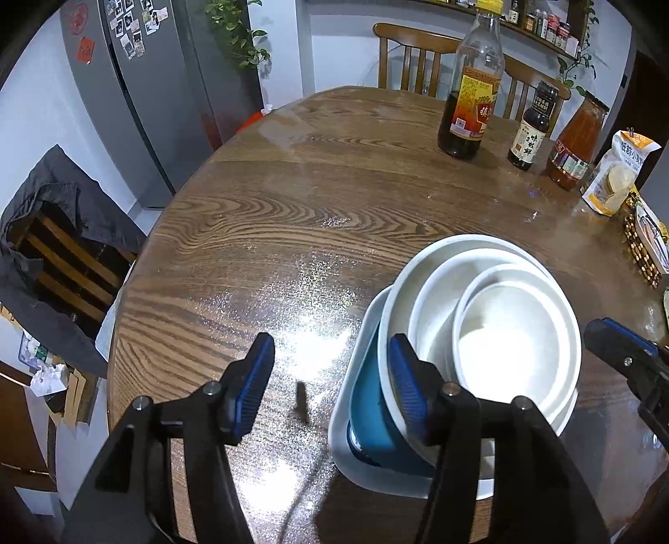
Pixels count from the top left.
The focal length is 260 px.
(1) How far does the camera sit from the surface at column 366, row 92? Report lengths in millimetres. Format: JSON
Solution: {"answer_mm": 437}
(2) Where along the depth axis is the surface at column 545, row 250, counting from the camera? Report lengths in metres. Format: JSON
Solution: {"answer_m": 0.228}
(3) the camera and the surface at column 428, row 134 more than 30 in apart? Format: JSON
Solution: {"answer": false}
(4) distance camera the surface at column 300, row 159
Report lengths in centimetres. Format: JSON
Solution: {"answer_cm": 30.4}
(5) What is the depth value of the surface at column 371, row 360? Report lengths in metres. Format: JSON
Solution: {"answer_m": 0.137}
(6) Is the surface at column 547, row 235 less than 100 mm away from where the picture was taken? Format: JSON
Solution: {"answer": false}
